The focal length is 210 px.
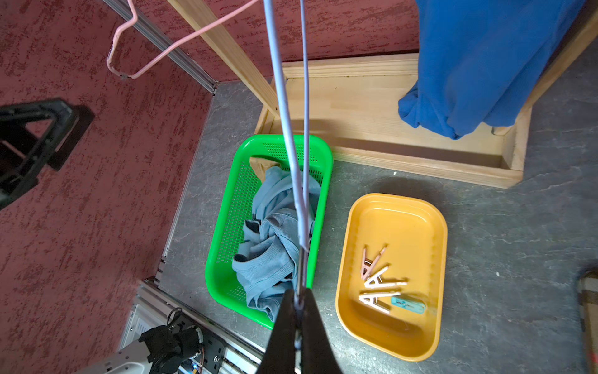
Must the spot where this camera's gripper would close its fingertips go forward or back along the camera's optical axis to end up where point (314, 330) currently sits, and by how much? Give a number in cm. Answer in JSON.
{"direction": "back", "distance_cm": 2.4}

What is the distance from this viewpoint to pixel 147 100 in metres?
0.676

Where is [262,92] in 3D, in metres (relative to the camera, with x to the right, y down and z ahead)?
(-0.088, -0.225, 0.557)

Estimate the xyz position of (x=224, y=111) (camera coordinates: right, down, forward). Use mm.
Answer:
(-260, -245, 767)

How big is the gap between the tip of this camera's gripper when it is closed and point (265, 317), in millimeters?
376

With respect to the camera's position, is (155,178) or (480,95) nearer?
(480,95)

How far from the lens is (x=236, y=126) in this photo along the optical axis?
72.1 centimetres

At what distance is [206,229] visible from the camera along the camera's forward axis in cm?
66.0

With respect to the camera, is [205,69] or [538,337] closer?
[538,337]

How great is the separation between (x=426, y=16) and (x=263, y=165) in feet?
1.417

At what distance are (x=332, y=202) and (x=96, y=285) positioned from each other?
0.727 meters

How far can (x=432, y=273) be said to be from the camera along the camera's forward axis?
1.253 ft

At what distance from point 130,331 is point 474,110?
40.50 inches

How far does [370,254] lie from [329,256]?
91 millimetres

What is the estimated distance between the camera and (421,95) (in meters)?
0.402

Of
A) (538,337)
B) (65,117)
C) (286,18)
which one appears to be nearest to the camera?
(65,117)

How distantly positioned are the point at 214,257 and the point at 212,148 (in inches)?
15.00

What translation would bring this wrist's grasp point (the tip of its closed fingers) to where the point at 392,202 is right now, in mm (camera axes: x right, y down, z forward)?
(194, -15, 321)

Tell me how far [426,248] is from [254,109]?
1.970 feet

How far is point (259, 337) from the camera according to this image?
1.660 ft

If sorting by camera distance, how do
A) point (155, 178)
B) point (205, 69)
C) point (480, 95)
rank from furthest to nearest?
point (205, 69) > point (155, 178) > point (480, 95)

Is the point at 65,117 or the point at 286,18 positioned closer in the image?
the point at 65,117

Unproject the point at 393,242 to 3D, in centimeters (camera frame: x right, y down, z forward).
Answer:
(20.3, 11.4, 43.4)

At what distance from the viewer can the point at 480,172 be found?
364 millimetres

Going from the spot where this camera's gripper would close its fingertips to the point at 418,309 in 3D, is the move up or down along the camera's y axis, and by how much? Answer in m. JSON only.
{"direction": "down", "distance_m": 0.160}

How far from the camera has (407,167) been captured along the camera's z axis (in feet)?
1.430

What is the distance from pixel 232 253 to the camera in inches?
21.47
